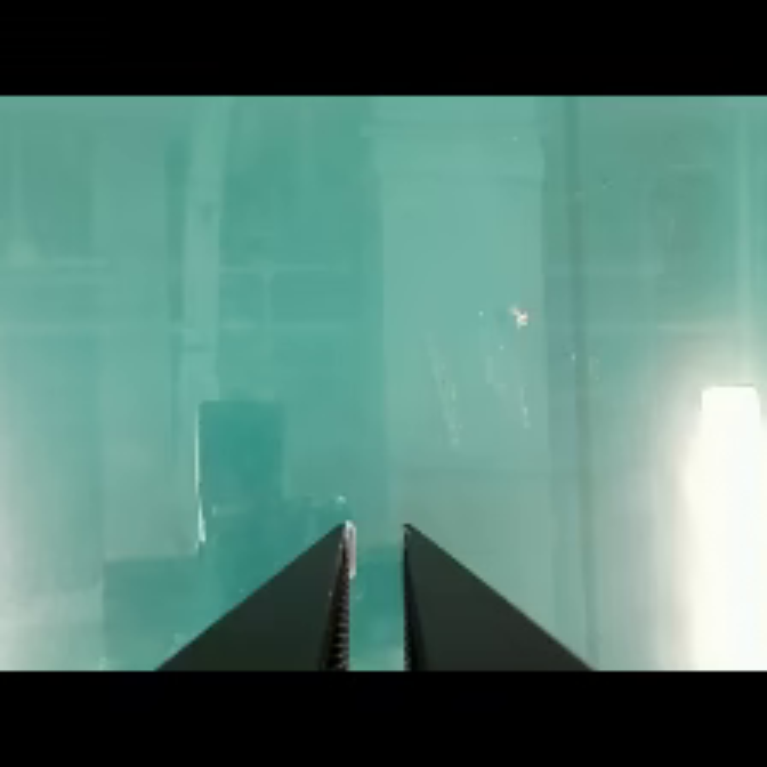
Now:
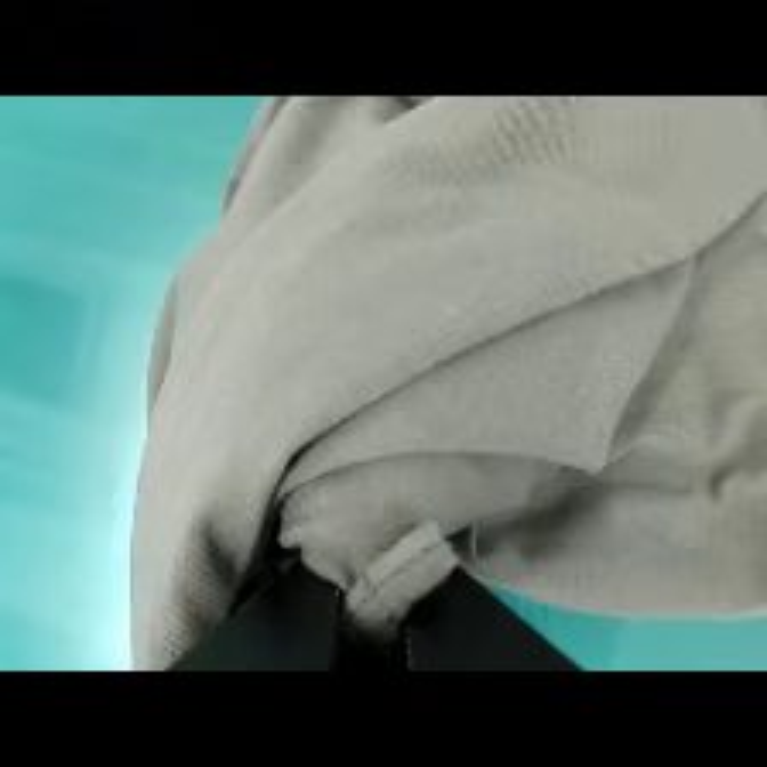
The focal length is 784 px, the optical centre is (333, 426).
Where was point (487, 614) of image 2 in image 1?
on the gripper
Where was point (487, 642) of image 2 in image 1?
on the gripper
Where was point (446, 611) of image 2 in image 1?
on the gripper
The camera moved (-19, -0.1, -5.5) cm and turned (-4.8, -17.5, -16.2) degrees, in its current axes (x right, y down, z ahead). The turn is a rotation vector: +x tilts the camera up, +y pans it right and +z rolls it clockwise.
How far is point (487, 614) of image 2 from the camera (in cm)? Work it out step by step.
Match in image 1: it moves with the camera, so can't triangulate
Depth ≈ 12.0 cm
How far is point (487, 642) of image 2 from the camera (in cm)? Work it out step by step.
Match in image 1: it moves with the camera, so can't triangulate
Depth ≈ 11.1 cm
